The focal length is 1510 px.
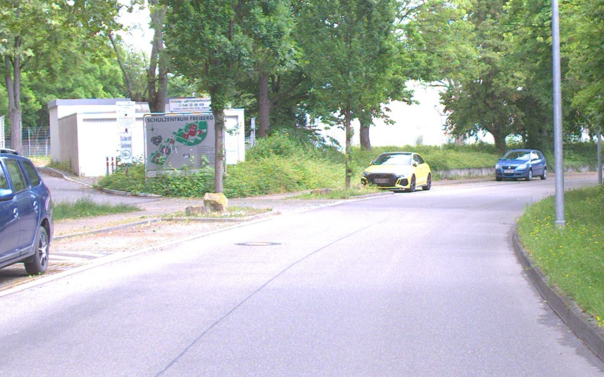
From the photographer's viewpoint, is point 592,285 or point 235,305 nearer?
point 592,285

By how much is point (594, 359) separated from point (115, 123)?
162ft

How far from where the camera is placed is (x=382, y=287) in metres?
17.4

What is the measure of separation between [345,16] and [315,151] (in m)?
10.8

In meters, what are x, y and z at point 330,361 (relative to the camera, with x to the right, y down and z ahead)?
(0.22, 1.29, 11.35)

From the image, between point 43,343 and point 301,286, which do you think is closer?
point 43,343

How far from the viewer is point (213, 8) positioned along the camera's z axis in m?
34.2

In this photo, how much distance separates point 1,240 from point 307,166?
129 feet

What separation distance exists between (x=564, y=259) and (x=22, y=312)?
6155mm

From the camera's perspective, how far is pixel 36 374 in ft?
35.3

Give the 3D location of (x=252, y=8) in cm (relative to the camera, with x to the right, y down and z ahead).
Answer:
(-114, -410, 3467)

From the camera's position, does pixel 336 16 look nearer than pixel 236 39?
No

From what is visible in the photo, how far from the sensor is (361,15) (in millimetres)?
48536

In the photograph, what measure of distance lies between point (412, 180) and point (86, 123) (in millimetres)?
15163

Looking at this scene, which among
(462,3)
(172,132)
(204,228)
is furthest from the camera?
(462,3)

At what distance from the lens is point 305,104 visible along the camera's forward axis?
7076 centimetres

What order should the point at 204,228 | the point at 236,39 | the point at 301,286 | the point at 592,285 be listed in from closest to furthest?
the point at 592,285 → the point at 301,286 → the point at 204,228 → the point at 236,39

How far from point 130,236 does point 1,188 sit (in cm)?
1023

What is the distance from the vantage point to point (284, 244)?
24.9 metres

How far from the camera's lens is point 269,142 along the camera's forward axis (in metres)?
57.2

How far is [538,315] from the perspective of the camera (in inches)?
578

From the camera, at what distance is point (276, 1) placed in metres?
33.9

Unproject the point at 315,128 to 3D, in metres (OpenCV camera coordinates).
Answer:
(0.61, -2.69, 68.22)
